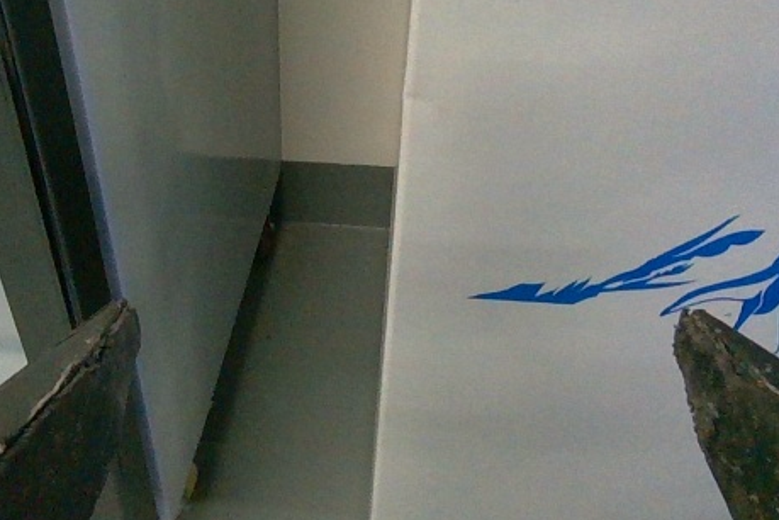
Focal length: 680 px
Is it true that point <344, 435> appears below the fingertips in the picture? Yes.
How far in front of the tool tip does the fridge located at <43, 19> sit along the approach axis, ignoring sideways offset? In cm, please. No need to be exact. Around 20 cm.
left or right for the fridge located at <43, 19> Left.
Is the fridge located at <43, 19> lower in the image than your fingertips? No.
